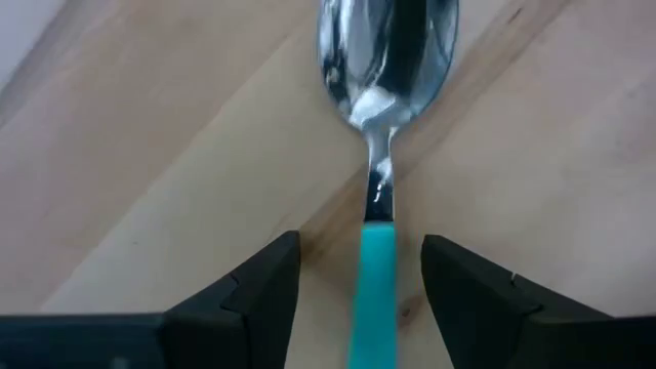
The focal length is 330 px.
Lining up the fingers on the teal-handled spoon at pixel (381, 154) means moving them 0.5 centimetres right and 3.1 centimetres up.
